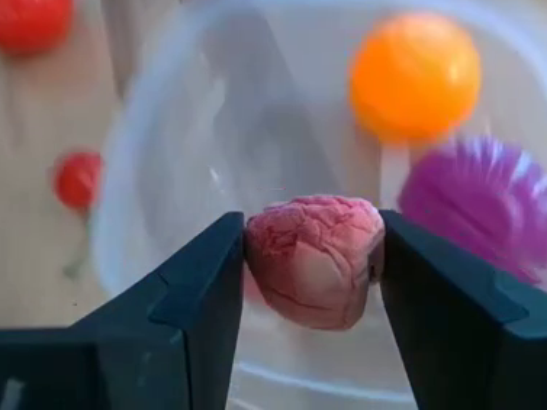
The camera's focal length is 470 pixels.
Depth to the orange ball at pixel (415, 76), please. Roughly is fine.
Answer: Approx. 18 cm.
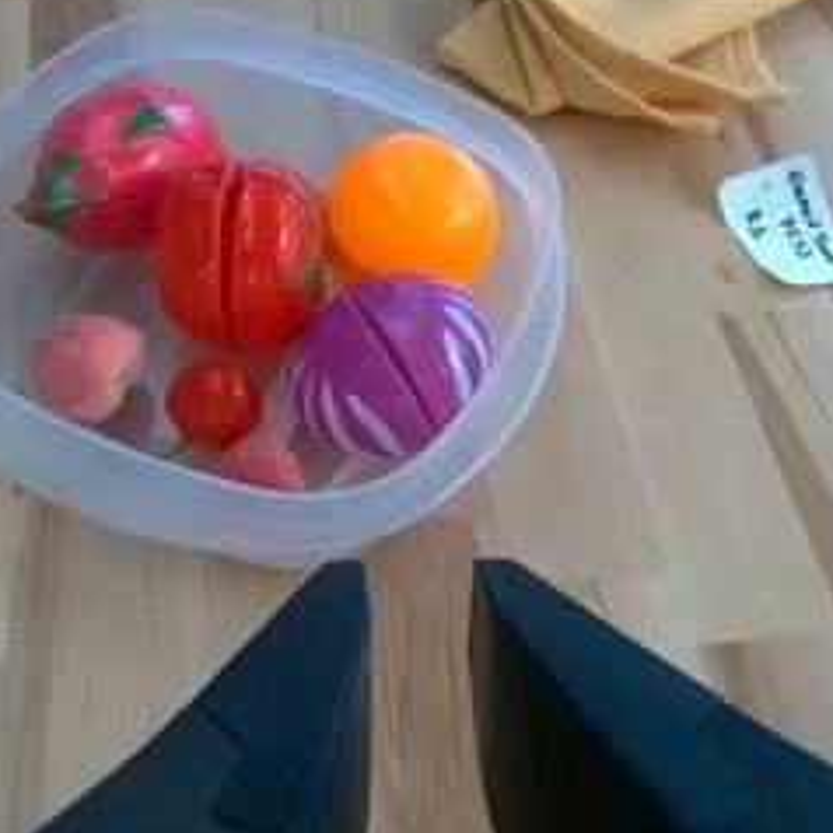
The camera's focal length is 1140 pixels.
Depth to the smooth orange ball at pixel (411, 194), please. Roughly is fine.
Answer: Approx. 33 cm.
